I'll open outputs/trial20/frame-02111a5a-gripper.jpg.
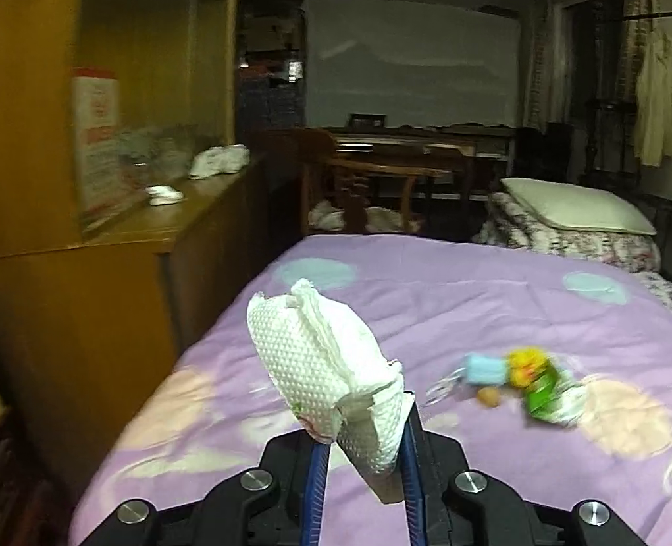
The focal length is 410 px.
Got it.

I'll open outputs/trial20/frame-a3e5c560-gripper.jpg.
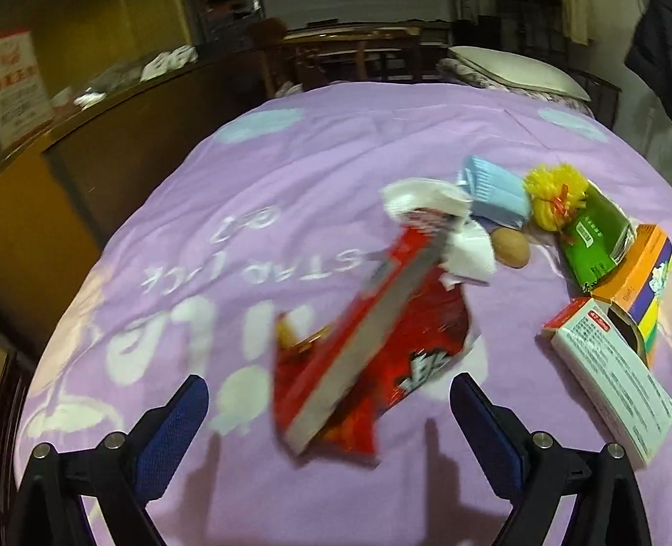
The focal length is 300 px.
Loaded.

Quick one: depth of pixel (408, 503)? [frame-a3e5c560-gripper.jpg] roughly 3.9 in
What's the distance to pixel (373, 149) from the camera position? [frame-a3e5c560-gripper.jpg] roughly 12.3 in
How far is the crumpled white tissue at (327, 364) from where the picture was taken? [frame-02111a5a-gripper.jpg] roughly 4.0 in
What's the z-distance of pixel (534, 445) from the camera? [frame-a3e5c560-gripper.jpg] roughly 2.3 in
